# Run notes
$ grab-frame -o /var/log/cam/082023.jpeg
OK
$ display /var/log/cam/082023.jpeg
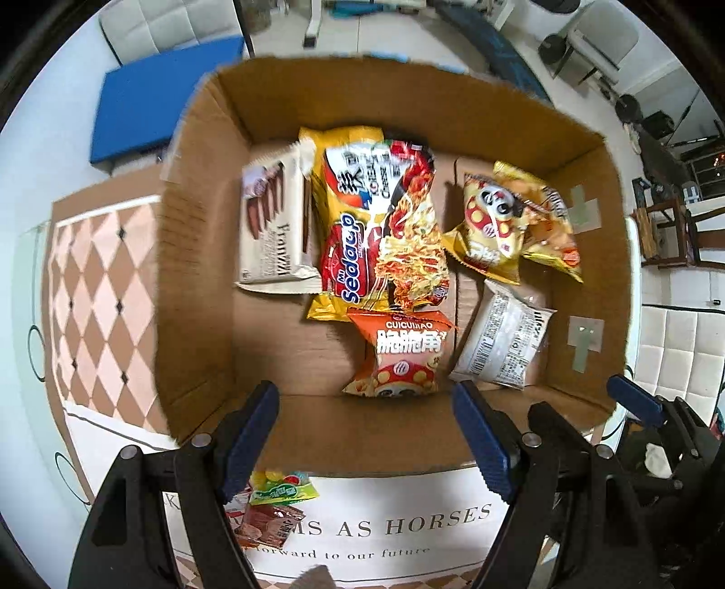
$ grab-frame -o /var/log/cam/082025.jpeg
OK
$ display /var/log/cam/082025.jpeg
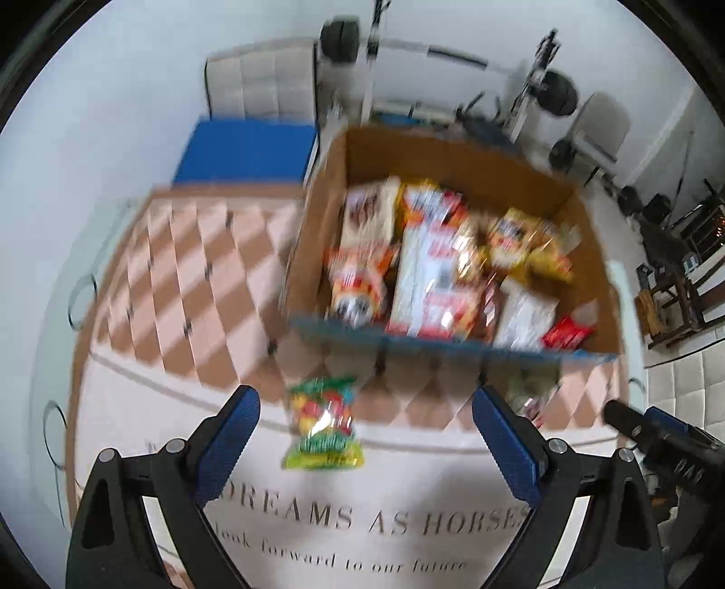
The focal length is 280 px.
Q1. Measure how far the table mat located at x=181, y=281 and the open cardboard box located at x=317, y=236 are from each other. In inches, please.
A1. 8.2

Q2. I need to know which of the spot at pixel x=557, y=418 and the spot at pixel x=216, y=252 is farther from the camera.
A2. spot at pixel x=216, y=252

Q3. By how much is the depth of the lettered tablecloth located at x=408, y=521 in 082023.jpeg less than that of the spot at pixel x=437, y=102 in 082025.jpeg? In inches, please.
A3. 48.0

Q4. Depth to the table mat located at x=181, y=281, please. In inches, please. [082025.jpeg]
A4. 12.4

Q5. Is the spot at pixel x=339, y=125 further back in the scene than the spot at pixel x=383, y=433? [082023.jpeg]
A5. yes

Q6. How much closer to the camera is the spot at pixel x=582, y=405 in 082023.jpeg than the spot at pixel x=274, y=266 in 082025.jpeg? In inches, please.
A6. 5.8

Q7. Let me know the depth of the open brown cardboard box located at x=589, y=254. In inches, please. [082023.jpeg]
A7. 7.3

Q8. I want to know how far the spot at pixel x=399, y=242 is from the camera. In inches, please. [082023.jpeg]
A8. 8.0

